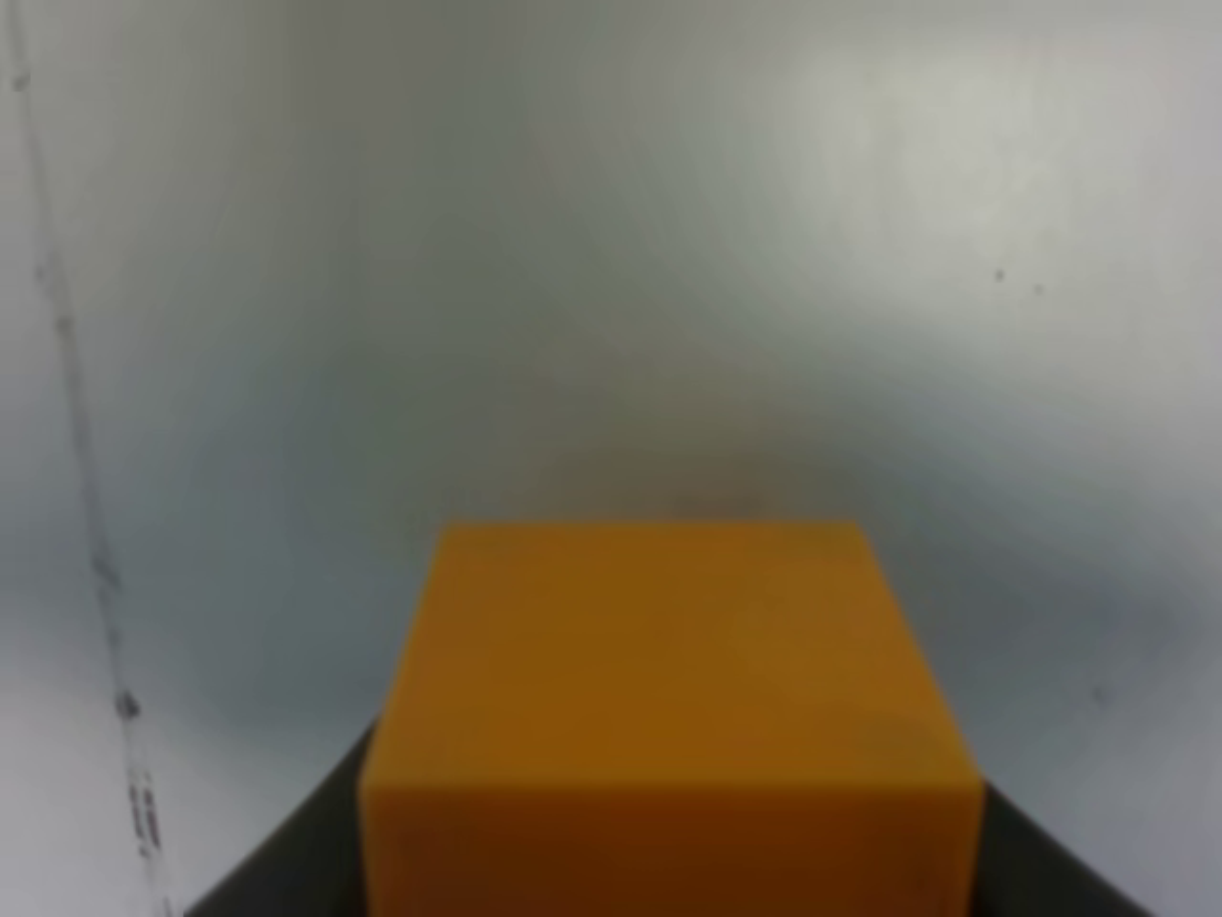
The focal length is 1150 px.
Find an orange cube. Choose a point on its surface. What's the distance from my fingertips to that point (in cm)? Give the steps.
Where the fingertips would meet: at (653, 748), depth ~ 12.4 cm
Orange cube: at (669, 707), depth ~ 7.8 cm
Ahead = object depth - fingertip depth = 7.8 - 12.4 = -4.6 cm
Right of the fingertips ~ 0.0 cm
Down from the fingertips ~ -1.4 cm
Total distance = sqrt(ahead**2 + right**2 + down**2) = sqrt((-4.6)**2 + 0.0**2 + (-1.4)**2) = 4.8 cm
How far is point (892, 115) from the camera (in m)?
0.115
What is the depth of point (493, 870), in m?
0.072
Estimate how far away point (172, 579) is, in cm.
14.0
